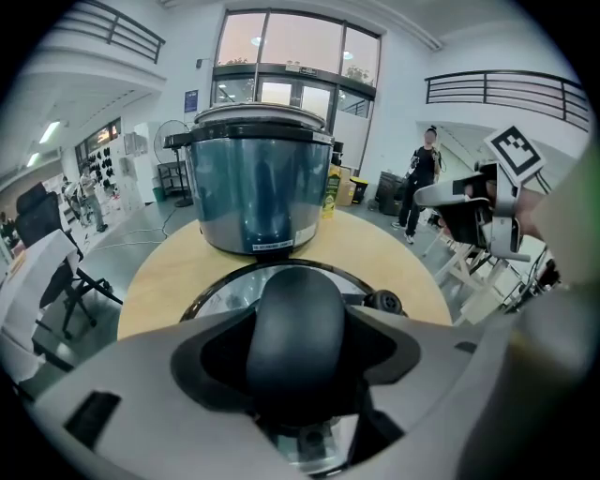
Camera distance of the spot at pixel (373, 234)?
The spot at pixel (373, 234) sits about 14.1 inches away.
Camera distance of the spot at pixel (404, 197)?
The spot at pixel (404, 197) sits about 83.6 inches away.
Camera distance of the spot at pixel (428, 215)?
The spot at pixel (428, 215) sits about 108.3 inches away.
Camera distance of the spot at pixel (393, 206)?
The spot at pixel (393, 206) sits about 105.2 inches away.
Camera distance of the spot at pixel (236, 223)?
The spot at pixel (236, 223) sits about 7.1 inches away.
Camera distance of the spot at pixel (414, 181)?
The spot at pixel (414, 181) sits about 71.4 inches away.
